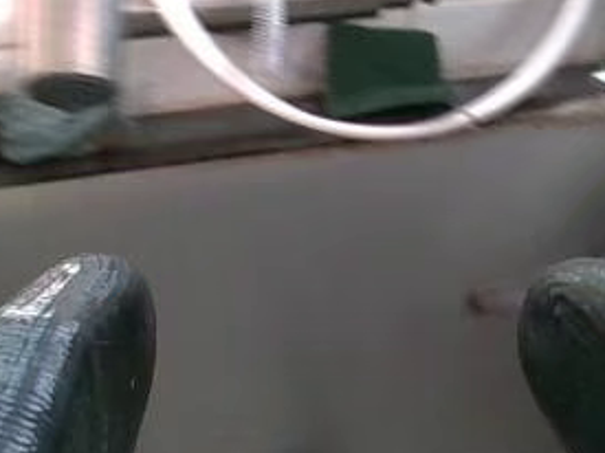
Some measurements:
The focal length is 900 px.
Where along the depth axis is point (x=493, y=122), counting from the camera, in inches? 17.3 in
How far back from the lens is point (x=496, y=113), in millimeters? 432 mm
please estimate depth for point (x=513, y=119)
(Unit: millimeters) 440 mm
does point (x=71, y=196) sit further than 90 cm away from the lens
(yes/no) no
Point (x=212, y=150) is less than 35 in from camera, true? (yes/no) yes
